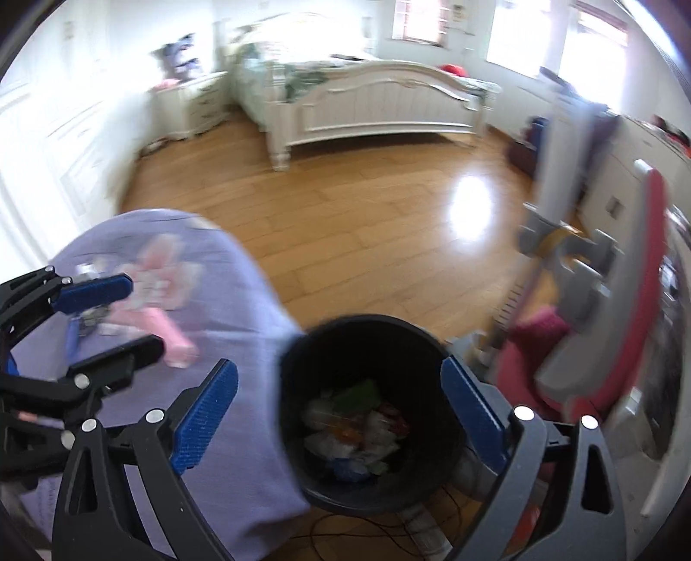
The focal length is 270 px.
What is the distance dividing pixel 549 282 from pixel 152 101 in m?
3.369

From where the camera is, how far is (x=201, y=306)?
0.246 meters

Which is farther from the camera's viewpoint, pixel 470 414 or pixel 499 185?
pixel 499 185

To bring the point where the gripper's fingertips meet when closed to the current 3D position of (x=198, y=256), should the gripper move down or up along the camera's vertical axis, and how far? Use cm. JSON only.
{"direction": "up", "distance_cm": 7.4}

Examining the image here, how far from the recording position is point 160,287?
26.1 centimetres

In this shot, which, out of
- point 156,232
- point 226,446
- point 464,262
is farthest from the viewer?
point 464,262

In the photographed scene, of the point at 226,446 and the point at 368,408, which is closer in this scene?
the point at 226,446

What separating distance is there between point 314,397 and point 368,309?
44.6 cm

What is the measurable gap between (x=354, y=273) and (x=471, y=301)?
1.555 feet

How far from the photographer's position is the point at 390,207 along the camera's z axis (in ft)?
4.144

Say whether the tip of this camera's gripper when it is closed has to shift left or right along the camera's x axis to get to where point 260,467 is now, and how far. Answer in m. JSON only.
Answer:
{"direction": "left", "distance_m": 0.063}

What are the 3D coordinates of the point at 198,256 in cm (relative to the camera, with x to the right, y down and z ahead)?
(-16.7, -3.7, 28.6)

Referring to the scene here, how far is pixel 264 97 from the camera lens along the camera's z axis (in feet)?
3.686

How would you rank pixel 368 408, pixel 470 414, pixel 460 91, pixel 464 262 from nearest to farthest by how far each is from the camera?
1. pixel 470 414
2. pixel 368 408
3. pixel 464 262
4. pixel 460 91

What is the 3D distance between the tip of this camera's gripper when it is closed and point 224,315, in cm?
15.8

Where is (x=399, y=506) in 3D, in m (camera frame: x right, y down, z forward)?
(0.070, 0.253, 0.224)

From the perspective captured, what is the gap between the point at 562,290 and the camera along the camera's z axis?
0.917ft

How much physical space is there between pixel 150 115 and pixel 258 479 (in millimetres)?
2887

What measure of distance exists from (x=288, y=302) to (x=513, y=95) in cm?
329.1

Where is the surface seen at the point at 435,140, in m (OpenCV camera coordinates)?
(0.846, -1.285, 1.949)

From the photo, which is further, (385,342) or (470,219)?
(470,219)

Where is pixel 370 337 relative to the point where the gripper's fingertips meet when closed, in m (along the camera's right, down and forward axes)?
(0.047, 0.039, 0.267)

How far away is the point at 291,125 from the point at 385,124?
0.669 metres

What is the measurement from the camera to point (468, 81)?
142.0 centimetres

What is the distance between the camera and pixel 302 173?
1.442 m

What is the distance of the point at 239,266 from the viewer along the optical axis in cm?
28.3

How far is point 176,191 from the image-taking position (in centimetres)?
136.0
